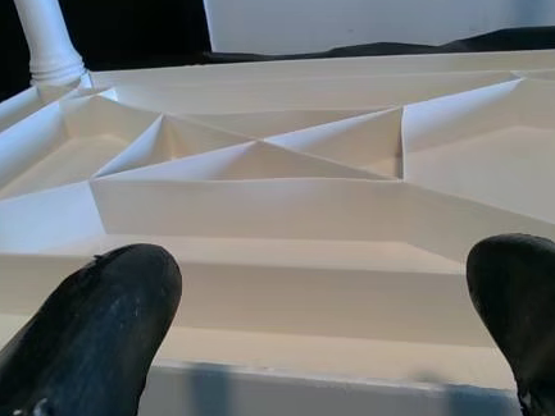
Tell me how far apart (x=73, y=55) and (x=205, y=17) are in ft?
0.813

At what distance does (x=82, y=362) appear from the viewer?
66 mm

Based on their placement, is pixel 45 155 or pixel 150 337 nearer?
pixel 150 337

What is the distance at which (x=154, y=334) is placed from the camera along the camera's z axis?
0.091m

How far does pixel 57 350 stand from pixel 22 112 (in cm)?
42.3

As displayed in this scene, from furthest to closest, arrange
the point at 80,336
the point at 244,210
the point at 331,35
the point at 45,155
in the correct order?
the point at 331,35, the point at 45,155, the point at 244,210, the point at 80,336

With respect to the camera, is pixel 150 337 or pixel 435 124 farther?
pixel 435 124

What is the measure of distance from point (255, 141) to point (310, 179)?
59mm

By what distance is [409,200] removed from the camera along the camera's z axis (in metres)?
0.222

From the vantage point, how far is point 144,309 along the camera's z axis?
0.280 feet

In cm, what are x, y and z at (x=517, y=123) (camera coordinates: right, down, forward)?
(14.7, -5.2, 31.6)

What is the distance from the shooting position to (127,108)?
1.296 feet

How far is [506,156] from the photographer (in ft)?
0.944

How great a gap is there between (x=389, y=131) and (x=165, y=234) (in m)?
0.138

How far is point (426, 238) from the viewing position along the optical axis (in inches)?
8.92

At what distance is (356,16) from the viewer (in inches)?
24.61

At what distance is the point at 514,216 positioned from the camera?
0.195m

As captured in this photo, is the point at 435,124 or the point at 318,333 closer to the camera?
the point at 318,333

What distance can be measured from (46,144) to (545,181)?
0.339m

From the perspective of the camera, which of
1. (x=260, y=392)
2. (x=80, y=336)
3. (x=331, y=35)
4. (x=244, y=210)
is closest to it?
(x=80, y=336)

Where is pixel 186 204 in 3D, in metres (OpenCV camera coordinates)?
(-0.045, -0.002, 0.257)

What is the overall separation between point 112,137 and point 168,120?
0.079 meters

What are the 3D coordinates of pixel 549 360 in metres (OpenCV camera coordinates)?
(0.040, 0.022, 0.075)
